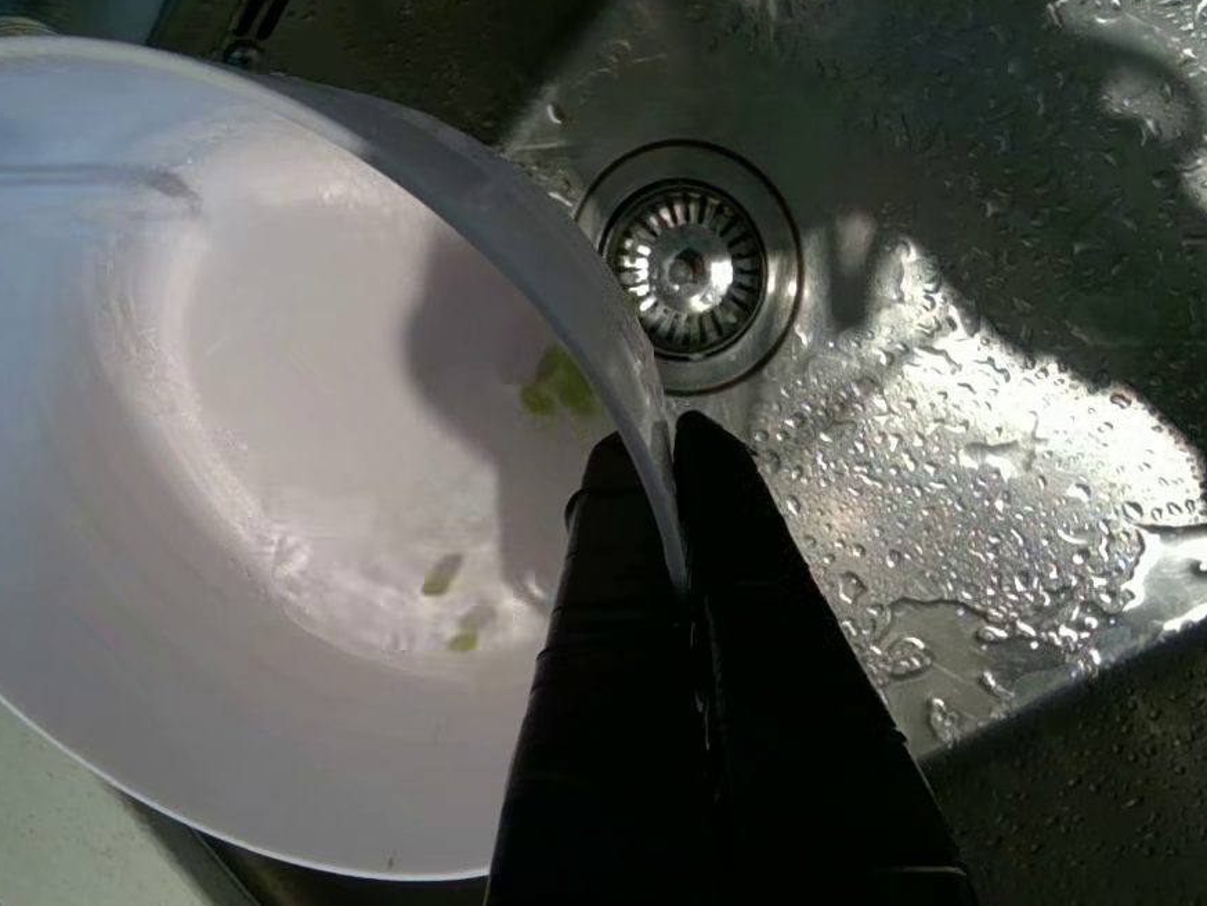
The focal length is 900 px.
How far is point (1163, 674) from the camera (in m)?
0.38
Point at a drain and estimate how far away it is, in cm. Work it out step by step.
Location: (685, 219)
Edges: (647, 150), (760, 364)
Size in pixels = √((760 − 647)² + (364 − 150)²) = 242 px
True size ≈ 10.8 cm
Depth = focal length × true size ÷ size in pixels = 900 × 10.8 ÷ 242 = 40.2 cm
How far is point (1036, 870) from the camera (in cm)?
39.2
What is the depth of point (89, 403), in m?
0.16
